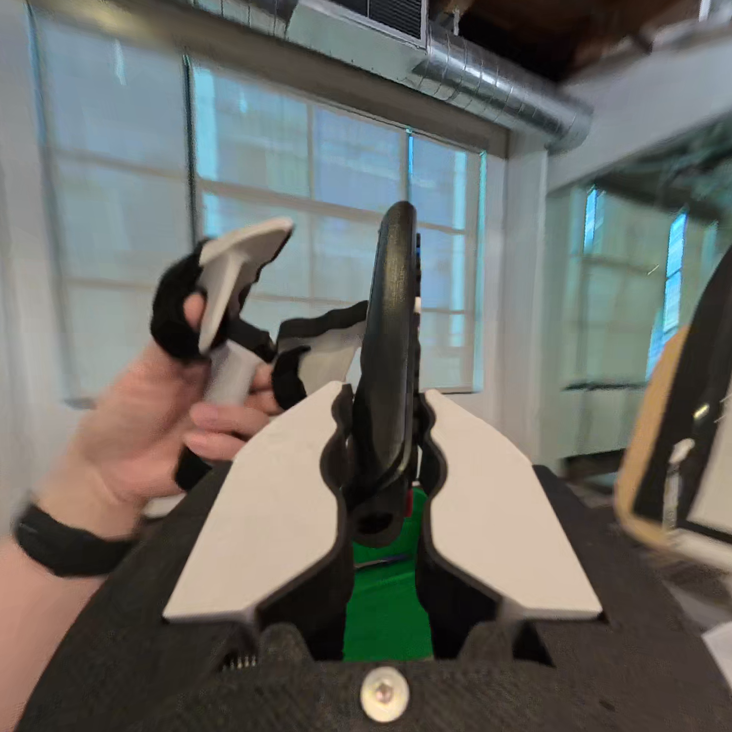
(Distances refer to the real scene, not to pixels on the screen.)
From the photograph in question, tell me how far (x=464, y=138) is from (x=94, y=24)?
2.450 meters

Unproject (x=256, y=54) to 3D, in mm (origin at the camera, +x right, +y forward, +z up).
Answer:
(-649, 2790, 1879)

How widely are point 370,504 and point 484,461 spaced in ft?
0.134

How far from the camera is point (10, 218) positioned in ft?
7.655

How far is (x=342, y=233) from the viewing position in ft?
10.299

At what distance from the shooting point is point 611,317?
4.335 m

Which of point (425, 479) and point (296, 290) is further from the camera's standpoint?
point (296, 290)

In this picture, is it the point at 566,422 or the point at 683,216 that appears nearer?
the point at 566,422

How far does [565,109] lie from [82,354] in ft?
11.453

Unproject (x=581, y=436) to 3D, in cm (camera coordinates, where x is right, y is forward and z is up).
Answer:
(220.9, 394.6, -73.8)

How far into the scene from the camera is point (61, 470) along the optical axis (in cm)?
25.1

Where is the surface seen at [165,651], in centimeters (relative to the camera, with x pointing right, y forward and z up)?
(-2.9, 5.6, -4.1)

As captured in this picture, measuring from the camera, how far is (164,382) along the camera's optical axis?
9.76 inches

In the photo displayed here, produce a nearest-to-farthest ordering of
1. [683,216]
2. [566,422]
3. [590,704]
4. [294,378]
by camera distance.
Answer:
[590,704]
[294,378]
[566,422]
[683,216]

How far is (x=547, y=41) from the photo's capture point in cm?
331.1

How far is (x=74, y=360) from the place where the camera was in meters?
2.478

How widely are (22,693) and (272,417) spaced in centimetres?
21.1

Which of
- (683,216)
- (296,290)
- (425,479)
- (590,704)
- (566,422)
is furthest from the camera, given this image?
(683,216)

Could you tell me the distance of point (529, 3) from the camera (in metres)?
2.995

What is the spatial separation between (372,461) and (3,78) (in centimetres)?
319.6

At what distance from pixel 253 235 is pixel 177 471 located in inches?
5.57

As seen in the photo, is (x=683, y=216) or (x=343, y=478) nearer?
(x=343, y=478)

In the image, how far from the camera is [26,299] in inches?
92.52
